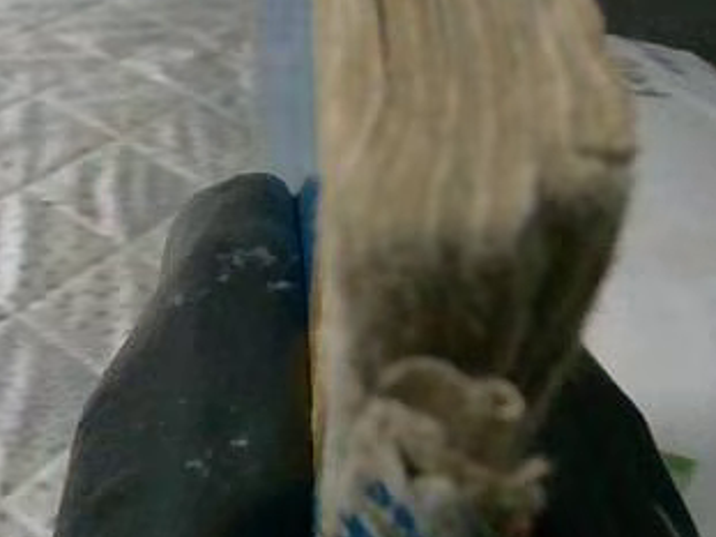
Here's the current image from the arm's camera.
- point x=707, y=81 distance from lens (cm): 59
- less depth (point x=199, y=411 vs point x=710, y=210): point x=199, y=411
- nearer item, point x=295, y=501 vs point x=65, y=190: point x=295, y=501
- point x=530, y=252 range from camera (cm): 6
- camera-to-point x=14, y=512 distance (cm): 48
